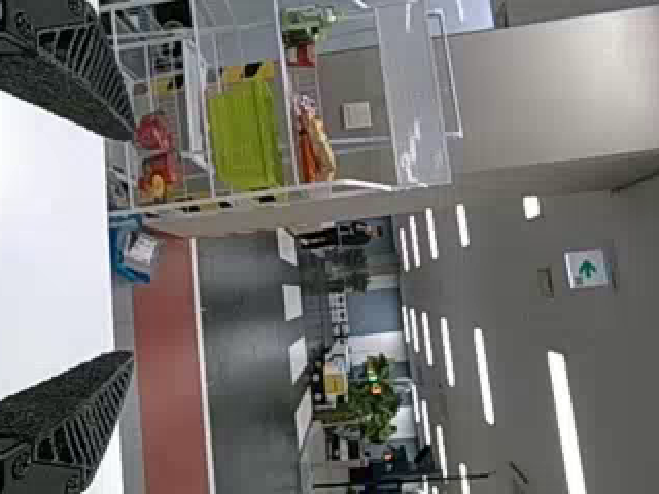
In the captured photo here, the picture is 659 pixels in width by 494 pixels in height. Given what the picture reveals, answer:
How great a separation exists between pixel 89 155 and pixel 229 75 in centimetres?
180.5

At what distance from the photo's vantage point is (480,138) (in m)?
2.055

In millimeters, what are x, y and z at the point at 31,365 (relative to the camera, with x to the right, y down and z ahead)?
(-239, 95, 343)

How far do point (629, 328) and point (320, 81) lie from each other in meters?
2.377

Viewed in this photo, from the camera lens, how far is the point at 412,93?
1.663m

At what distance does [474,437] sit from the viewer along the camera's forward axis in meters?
7.144

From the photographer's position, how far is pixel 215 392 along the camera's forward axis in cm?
319.9

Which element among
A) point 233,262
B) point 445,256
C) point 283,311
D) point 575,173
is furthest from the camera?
point 445,256

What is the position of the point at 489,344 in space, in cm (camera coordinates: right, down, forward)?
(205.4, 126.5, 586.1)

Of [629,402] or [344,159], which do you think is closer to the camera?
[344,159]

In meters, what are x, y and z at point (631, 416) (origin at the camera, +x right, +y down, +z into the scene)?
(1.900, 1.073, 2.891)

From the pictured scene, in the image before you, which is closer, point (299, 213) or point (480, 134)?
point (480, 134)

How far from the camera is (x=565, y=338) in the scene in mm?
3692

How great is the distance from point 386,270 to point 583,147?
918.9 cm

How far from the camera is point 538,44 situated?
2099mm

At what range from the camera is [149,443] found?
2.119 metres

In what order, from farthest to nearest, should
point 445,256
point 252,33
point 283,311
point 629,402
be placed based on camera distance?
point 445,256, point 283,311, point 629,402, point 252,33

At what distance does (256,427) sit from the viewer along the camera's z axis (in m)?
4.257

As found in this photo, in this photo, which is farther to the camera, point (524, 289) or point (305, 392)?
point (305, 392)

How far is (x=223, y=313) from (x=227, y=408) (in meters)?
0.739

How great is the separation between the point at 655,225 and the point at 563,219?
1029 mm

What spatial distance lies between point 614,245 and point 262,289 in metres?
3.573

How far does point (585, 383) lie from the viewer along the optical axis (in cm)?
341.4
